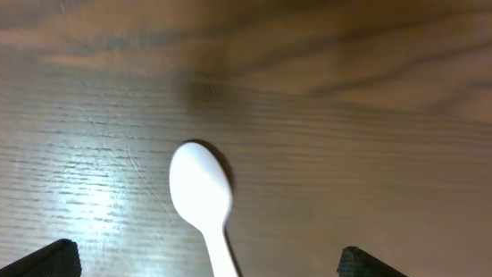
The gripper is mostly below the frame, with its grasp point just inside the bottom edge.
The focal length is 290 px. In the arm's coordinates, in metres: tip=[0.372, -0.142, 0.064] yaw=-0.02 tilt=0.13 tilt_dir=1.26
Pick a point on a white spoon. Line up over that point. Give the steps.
White spoon: at (200, 188)
Spot straight below the gripper: (202, 184)
Gap right in the image ≈ -0.001 m
Gap up in the image ≈ -0.003 m
Image right, in the arm's axes = (cos(yaw), sin(yaw)) = (cos(-0.02), sin(-0.02)) = (1.000, -0.020)
Image up, in the arm's axes = (-sin(yaw), cos(yaw)) = (0.020, 1.000)
Move = gap right × image right + gap up × image up = -0.001 × (1.000, -0.020) + (-0.003) × (0.020, 1.000) = (-0.001, -0.003) m
Goal = tip + move = (0.372, -0.142) + (-0.001, -0.003) = (0.371, -0.145) m
Distance to move = √((-0.001)² + (-0.003)²) = 0.003 m
Lined up before moving (within 0.02 m)? 0.003 < 0.02, so yes
